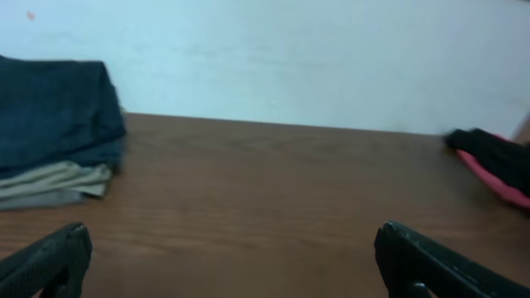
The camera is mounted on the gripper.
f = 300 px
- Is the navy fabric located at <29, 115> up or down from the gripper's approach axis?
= down
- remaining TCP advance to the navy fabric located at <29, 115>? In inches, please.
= 11.8
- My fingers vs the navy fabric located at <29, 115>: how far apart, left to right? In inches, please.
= 10.9 to the left
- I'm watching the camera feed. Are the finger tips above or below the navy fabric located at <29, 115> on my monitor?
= below
